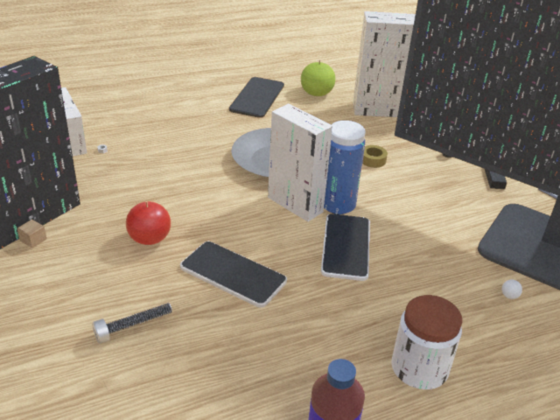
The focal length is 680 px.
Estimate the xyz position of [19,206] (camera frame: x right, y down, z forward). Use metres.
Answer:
(-0.390, -0.006, 1.026)

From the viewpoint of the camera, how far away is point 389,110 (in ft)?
4.61

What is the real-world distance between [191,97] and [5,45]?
0.49 metres

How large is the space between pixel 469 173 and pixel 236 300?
1.788 ft

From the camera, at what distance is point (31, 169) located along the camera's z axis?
39.99 inches

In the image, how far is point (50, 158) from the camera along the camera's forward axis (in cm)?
103.5

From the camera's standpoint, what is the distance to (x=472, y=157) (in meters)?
1.08

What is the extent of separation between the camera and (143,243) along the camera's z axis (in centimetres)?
103.5

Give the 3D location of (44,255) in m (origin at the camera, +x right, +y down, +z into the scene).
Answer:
(-0.353, 0.069, 1.025)

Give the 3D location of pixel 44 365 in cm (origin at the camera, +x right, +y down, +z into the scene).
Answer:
(-29.8, 19.6, 86.3)

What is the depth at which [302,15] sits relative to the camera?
183.5cm

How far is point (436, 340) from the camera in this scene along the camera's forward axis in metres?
0.80

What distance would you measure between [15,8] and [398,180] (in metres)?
1.15

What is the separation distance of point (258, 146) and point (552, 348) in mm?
634

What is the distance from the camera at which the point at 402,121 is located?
1.12 meters

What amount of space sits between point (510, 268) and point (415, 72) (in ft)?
1.12

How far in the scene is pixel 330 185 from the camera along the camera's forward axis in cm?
110.5
